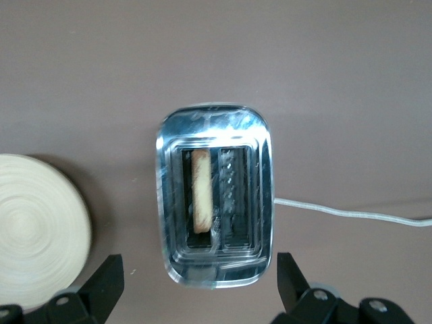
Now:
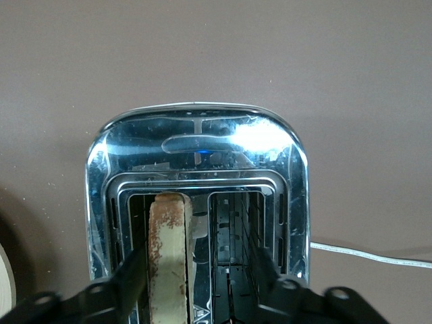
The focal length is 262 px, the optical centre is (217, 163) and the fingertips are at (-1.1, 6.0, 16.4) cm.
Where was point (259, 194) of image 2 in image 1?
[244, 149]
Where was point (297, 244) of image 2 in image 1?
[265, 175]
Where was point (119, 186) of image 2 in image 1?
[174, 145]
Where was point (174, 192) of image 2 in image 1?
[202, 148]
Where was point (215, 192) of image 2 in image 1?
[222, 148]
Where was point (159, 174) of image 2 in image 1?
[195, 138]
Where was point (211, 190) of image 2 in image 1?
[220, 147]
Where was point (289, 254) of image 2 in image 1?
[262, 181]
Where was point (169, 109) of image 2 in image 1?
[199, 106]
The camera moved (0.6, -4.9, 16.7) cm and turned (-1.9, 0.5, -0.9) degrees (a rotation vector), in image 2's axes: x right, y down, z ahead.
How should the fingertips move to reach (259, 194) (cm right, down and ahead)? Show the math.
Match in image 1: (244, 149)
Lens distortion: small
Without the rotation = (244, 149) rotated by (1.9, -0.5, 0.9) degrees = (242, 141)
Parallax in y = 141 - 194 = -53 px
Pixels from centre = 141 - 163 = -22 px
Depth = (focal length * move down - pixels from centre * move ahead) / parallax = (262 * (-4.9) - (-22) * 16.7) / (-53) = (-1283.8 - (-367.4)) / (-53) = -916.4 / (-53) = 17.3 cm
Right of the camera = (x - centre x) * depth / focal length = (259 - 217) * 17.3 / 262 = 2.8 cm
Down from the camera = (y - centre y) * depth / focal length = (194 - 163) * 17.3 / 262 = 2.0 cm
From the fingertips = (right, down, depth) - fingertips = (2.8, 2.0, 17.3) - (-1.1, 6.0, 16.4) = (3.9, -4.0, 0.9) cm
Between the fingers? no
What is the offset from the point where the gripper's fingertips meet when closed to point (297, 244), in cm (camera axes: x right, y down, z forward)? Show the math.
Match in image 1: (265, 175)
Lens distortion: small
Without the rotation = (265, 175) rotated by (1.9, -0.5, 0.9) degrees = (262, 167)
Parallax in y = 167 - 244 = -77 px
Pixels from centre = 167 - 163 = 4 px
Depth = (focal length * move down - pixels from centre * move ahead) / parallax = (262 * (-4.9) - 4 * 16.7) / (-77) = (-1283.8 - 66.8) / (-77) = -1350.6 / (-77) = 17.5 cm
Right of the camera = (x - centre x) * depth / focal length = (297 - 217) * 17.5 / 262 = 5.3 cm
Down from the camera = (y - centre y) * depth / focal length = (244 - 163) * 17.5 / 262 = 5.4 cm
From the fingertips = (right, down, depth) - fingertips = (5.3, 5.4, 17.5) - (-1.1, 6.0, 16.4) = (6.4, -0.6, 1.1) cm
Between the fingers? no
